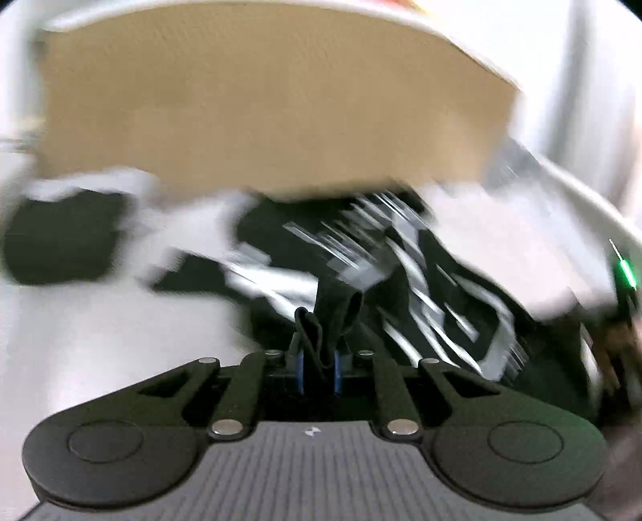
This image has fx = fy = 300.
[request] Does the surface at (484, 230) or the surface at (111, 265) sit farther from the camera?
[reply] The surface at (484, 230)
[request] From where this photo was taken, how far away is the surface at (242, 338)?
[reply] ~0.259 m
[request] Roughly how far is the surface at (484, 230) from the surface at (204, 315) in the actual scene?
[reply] ~0.484 m
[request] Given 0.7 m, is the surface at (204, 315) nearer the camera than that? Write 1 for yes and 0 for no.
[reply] 1
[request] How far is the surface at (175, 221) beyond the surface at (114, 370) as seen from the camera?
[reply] ~0.172 m
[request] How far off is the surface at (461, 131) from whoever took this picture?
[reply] ~0.594 m
